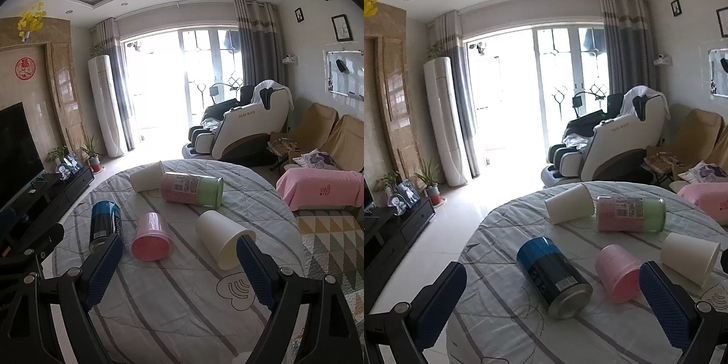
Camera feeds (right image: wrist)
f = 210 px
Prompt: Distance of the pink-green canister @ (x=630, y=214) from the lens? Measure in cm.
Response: Approximately 35.2 centimeters.

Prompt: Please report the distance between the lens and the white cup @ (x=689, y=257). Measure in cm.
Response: 24.0 centimeters.

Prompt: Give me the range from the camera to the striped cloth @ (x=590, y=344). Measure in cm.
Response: Around 20.2 centimeters.

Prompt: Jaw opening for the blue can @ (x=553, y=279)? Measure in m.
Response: That'd be about 0.056 meters.

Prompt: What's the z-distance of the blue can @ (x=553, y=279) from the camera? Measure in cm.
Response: About 23.4 centimeters.

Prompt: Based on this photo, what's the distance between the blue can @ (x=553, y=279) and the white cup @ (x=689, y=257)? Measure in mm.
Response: I get 193 millimeters.

